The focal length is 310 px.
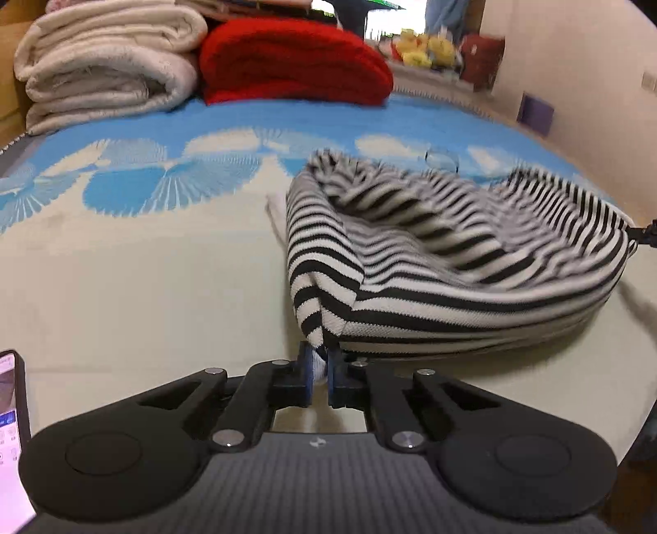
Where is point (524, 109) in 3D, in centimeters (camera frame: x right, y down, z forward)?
(110.1, -89.8, 120.5)

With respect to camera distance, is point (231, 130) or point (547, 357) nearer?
point (547, 357)

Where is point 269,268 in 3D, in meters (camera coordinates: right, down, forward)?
(-0.044, -0.005, 0.252)

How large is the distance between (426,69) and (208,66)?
1.135 m

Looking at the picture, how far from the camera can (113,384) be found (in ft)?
0.507

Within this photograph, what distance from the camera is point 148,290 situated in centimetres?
21.5

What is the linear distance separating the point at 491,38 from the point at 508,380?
1817 mm

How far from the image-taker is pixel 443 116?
921 millimetres

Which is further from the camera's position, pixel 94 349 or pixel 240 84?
pixel 240 84

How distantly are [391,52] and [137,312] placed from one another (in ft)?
6.272

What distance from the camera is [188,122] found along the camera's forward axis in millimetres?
548

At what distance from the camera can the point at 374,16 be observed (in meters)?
1.572

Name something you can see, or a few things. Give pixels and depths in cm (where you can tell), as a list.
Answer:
- red folded blanket (296, 66): 67.2 cm
- phone screen (10, 436)
- black-and-white striped garment (444, 263)

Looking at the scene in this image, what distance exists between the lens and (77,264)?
0.721ft

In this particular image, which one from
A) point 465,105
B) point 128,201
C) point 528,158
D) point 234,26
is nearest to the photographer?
point 128,201

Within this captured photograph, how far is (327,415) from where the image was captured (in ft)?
0.534

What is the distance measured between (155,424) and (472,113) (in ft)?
4.979

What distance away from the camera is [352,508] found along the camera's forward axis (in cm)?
4.1
